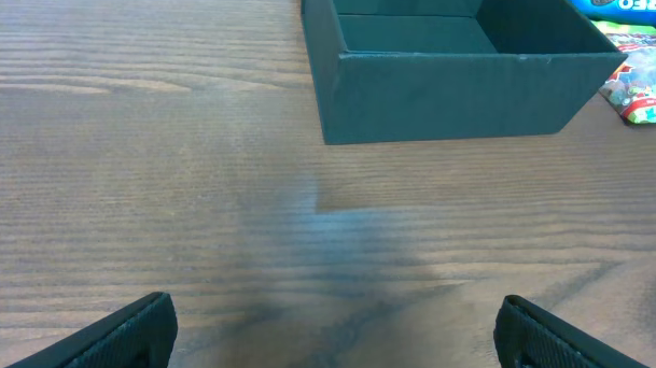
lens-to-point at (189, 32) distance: 32.9 cm
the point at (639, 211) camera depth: 25.6 cm
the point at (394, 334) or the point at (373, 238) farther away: the point at (373, 238)
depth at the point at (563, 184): 26.4 cm
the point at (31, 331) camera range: 17.5 cm
